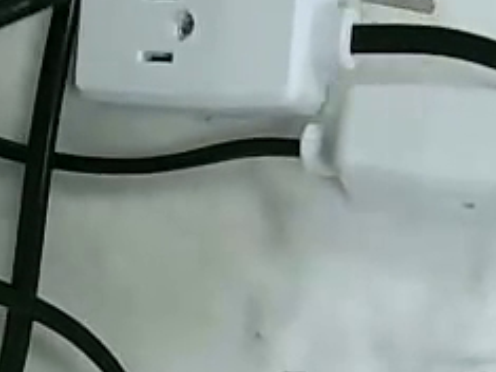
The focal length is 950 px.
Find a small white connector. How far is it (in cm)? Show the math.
Location: (220, 32)
Edge pixels: (80, 19), (347, 43)
Apparent size = √((347 - 80)² + (43 - 19)²) = 268 px
Physical size ≈ 5.2 cm
Depth = focal length × physical size / apparent size = 950 × 5.2 / 268 = 18.4 cm
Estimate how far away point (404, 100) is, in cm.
17.4
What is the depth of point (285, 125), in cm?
19.5
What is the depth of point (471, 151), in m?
0.170
